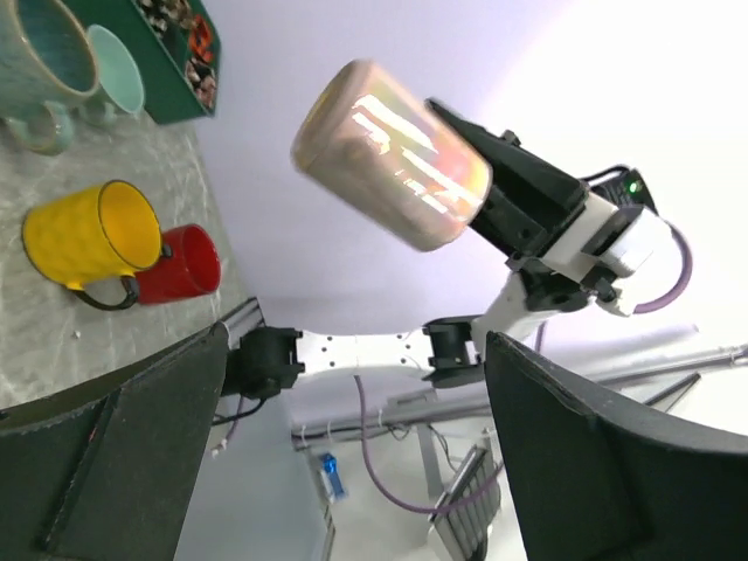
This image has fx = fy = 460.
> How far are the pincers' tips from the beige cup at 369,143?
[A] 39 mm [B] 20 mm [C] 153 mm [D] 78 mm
C
